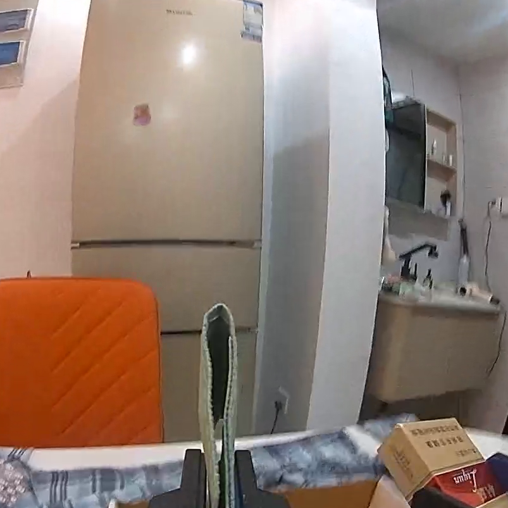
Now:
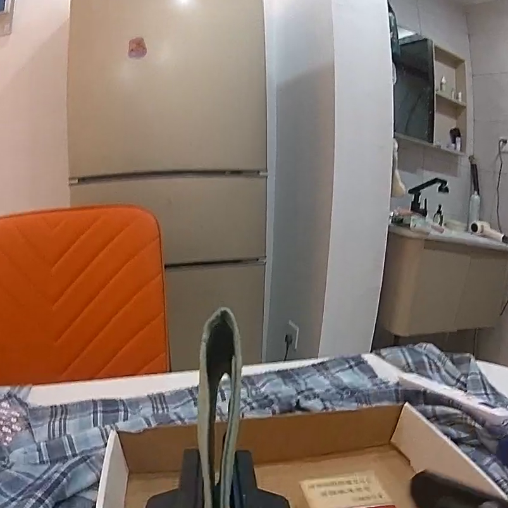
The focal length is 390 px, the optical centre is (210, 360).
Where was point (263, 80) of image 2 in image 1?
[261, 150]
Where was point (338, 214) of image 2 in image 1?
[329, 284]
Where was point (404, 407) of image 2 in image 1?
[379, 482]
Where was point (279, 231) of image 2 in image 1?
[271, 299]
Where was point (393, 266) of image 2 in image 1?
[382, 333]
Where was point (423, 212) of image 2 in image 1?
[413, 277]
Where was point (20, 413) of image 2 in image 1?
[23, 476]
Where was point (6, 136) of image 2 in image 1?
[11, 190]
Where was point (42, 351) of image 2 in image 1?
[40, 413]
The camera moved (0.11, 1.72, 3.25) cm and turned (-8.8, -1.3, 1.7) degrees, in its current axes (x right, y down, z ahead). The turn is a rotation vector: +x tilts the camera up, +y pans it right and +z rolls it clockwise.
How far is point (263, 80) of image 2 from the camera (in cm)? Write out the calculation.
Match in image 1: (261, 150)
Lens distortion: too large to triangulate
Estimated depth ≈ 83.0 cm
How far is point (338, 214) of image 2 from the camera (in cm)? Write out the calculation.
Match in image 1: (329, 284)
Lens distortion: too large to triangulate
Estimated depth ≈ 112.0 cm
